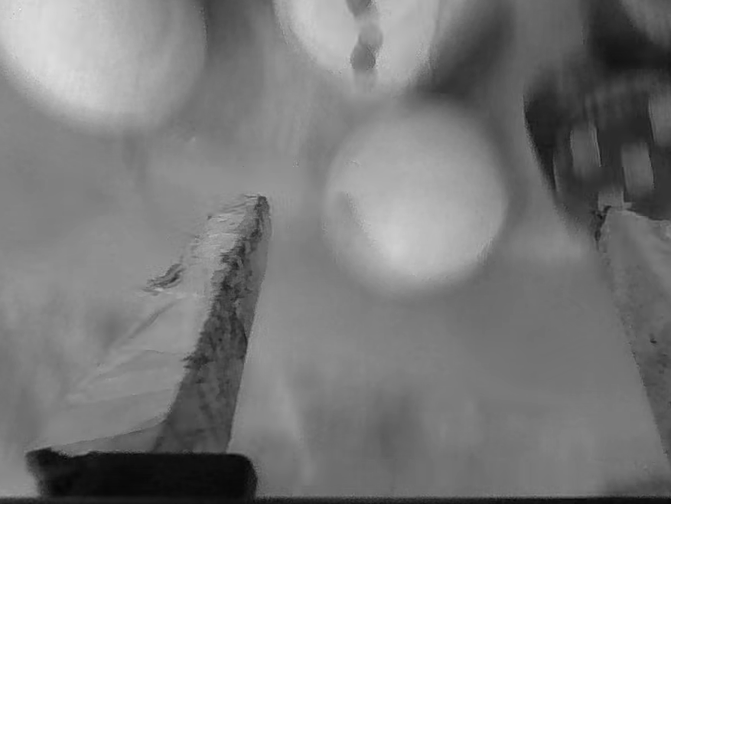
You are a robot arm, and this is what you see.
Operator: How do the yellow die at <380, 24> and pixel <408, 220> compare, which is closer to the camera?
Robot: The yellow die at <380, 24>
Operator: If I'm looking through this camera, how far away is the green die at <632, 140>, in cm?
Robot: 13.4 cm
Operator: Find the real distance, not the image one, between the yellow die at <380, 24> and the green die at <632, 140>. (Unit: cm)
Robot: 8.0 cm
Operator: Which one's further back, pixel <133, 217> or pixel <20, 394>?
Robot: Pixel <20, 394>
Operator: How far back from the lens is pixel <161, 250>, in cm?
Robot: 28.6 cm
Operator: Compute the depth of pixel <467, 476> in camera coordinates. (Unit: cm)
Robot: 29.8 cm
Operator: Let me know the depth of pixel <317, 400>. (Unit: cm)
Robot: 30.7 cm
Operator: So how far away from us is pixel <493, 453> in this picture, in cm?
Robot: 28.1 cm
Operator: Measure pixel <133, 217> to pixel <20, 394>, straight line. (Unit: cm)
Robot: 24.0 cm
